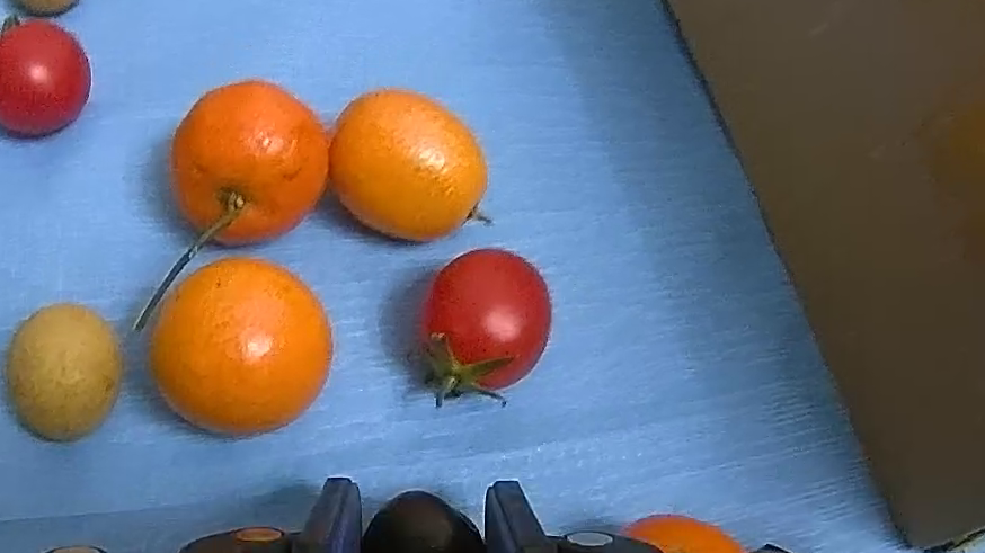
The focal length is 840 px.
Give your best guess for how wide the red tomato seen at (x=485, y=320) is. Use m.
About 0.030 m, judging by the image.
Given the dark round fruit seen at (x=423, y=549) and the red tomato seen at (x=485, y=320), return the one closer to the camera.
The dark round fruit is closer to the camera.
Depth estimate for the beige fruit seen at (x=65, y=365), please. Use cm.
That's 16.7 cm.
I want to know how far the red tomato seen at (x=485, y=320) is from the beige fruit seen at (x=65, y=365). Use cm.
Just about 9.2 cm.
